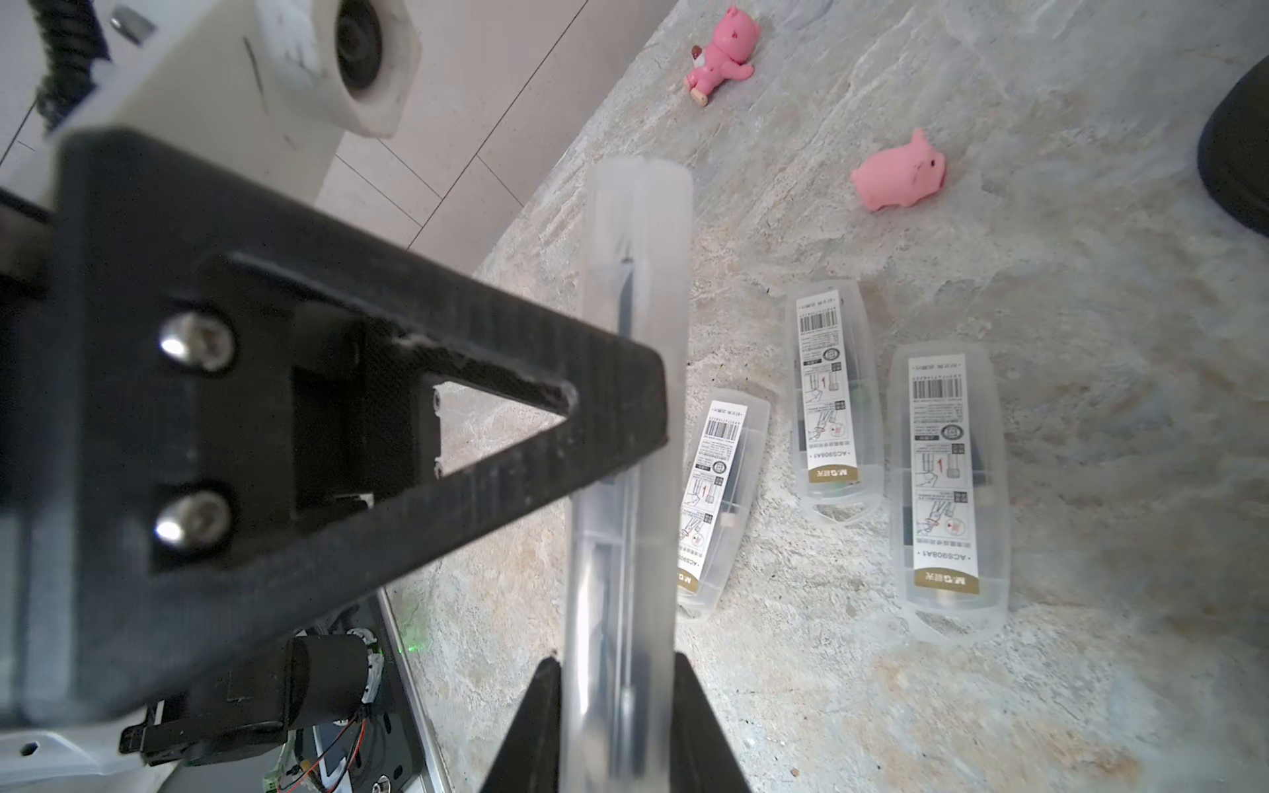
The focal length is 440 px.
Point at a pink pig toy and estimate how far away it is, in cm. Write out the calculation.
Location: (720, 64)
Edge pixels: (707, 47), (747, 78)
Apparent size = √((747 - 707)² + (78 - 47)²) = 51 px
True size ≈ 4.2 cm
Distance = focal length × true size / apparent size = 440 × 4.2 / 51 = 36.2 cm
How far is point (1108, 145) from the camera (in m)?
0.24
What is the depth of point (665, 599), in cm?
7.8
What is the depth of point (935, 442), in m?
0.23
